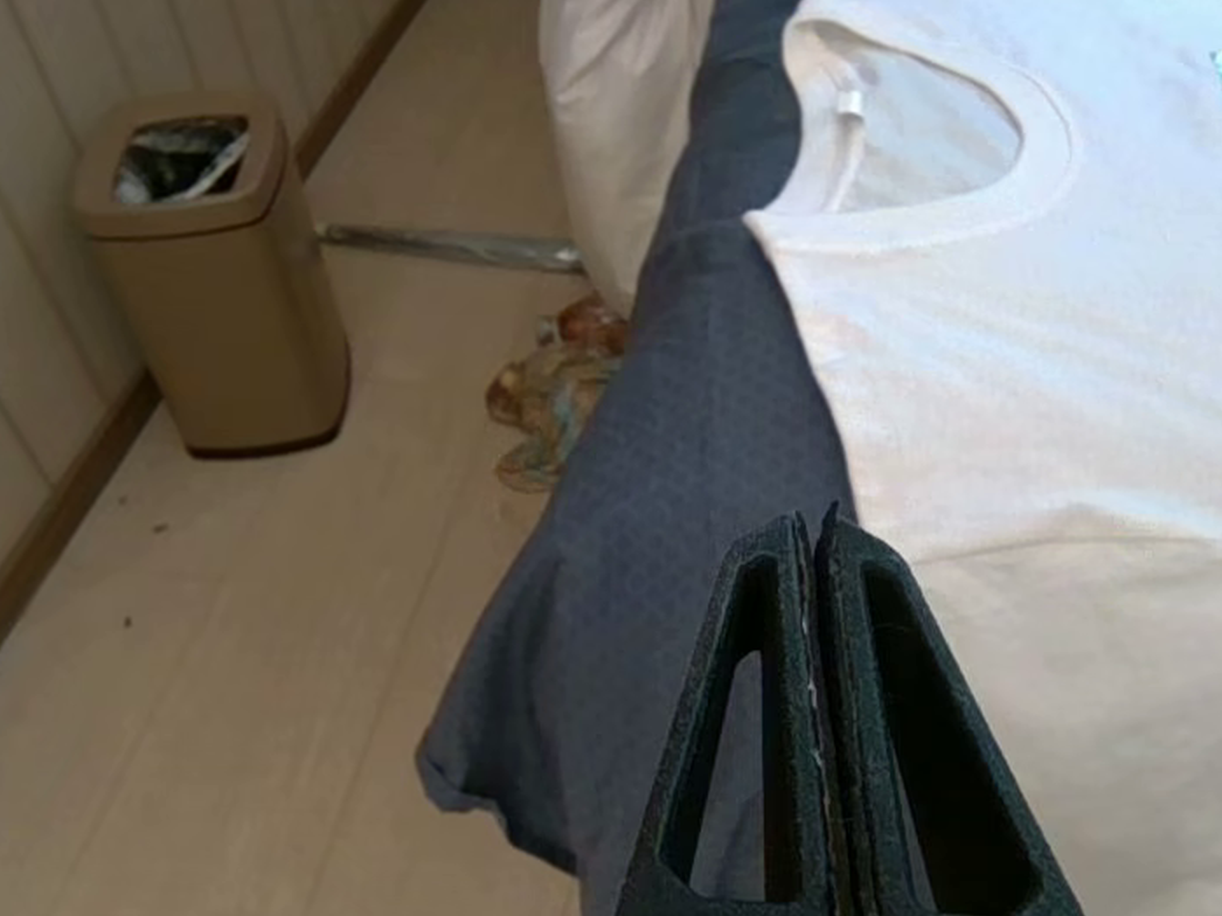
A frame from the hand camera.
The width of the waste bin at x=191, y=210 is 213 millimeters.
